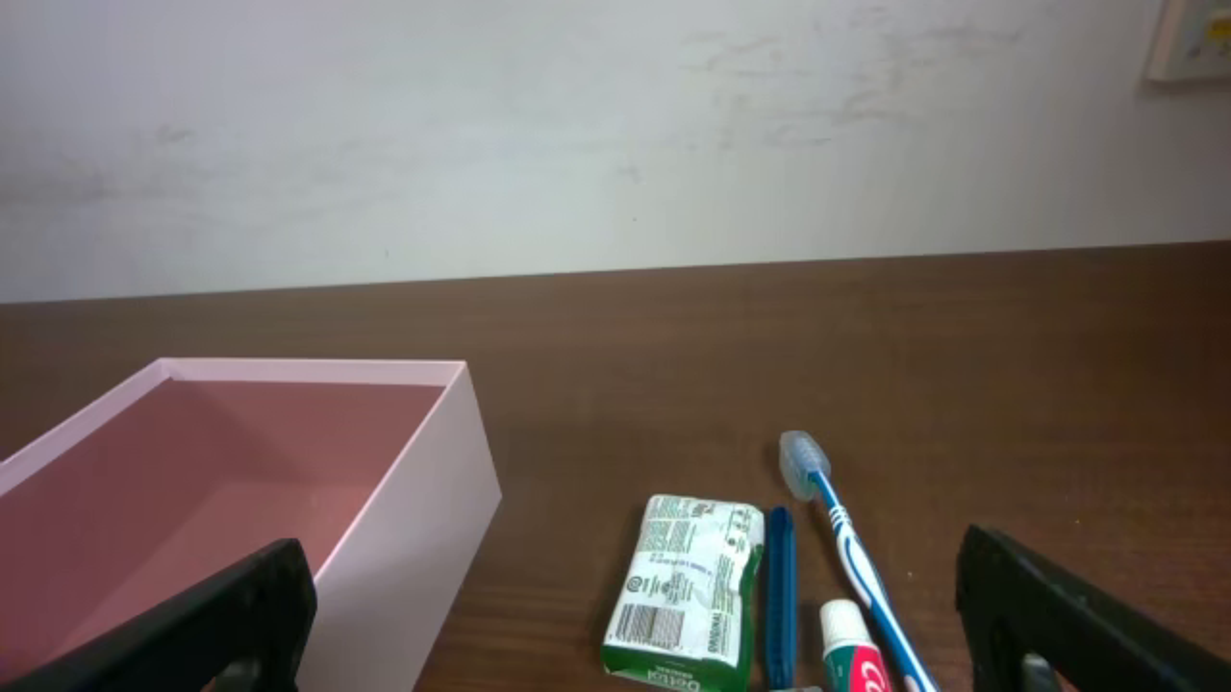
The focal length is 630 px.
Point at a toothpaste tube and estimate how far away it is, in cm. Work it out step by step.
Position in the image: (860, 654)
Endpoints: (824, 654), (873, 643)
Size in pixels = sqrt((873 - 824)^2 + (654 - 643)^2) = 50 px
True size ≈ 1.8 cm
Depth = focal length * true size / size in pixels = 630 * 1.8 / 50 = 22.7 cm
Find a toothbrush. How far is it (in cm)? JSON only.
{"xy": [801, 460], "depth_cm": 32.8}
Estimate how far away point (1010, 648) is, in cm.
7.6
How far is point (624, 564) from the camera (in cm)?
30.9
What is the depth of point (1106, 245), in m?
0.56
